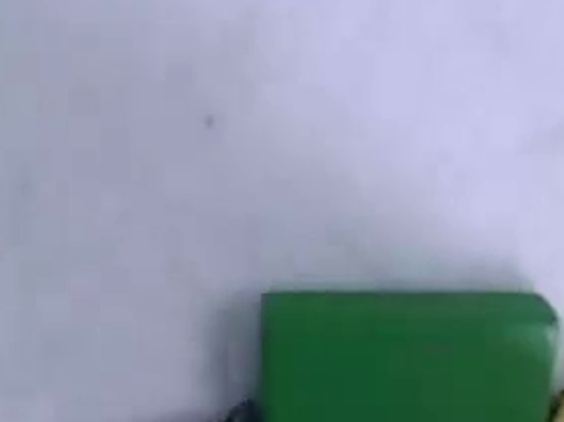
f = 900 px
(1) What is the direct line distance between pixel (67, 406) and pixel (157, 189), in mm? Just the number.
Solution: 33
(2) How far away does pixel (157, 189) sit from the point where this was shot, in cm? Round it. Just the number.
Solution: 11
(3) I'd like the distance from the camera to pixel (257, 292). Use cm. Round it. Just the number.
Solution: 12
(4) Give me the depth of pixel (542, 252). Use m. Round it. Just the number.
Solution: 0.11
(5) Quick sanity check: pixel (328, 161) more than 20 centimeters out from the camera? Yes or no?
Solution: No.
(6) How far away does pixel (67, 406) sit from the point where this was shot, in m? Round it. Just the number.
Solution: 0.12
